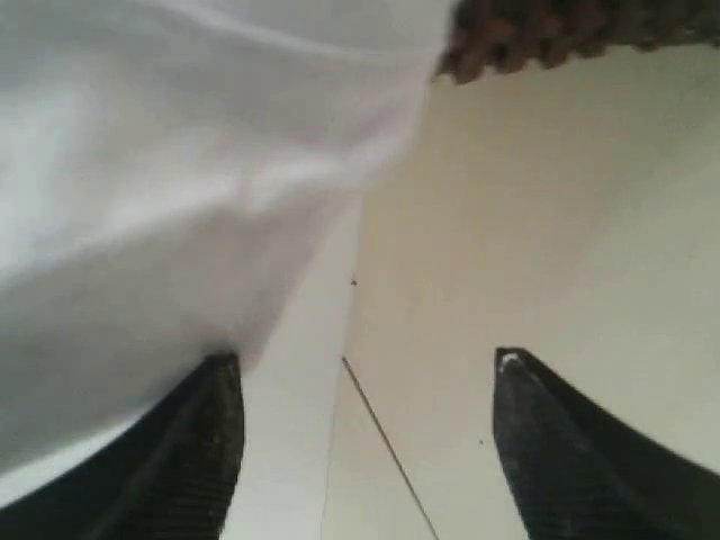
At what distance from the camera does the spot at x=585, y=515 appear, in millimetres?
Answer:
In camera coordinates, the spot at x=585, y=515 has a depth of 75 millimetres.
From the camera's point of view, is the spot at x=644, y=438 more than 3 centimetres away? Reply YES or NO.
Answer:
YES
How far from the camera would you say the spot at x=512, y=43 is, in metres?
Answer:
The spot at x=512, y=43 is at a depth of 0.131 metres.
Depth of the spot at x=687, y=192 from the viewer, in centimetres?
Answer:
The distance between the lens and the spot at x=687, y=192 is 20.8 centimetres.
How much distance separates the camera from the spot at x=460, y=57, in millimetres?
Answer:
From the lens, the spot at x=460, y=57 is about 131 millimetres away.
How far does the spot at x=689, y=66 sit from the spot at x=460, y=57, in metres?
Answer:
The segment joining the spot at x=460, y=57 and the spot at x=689, y=66 has a length of 0.115 metres.
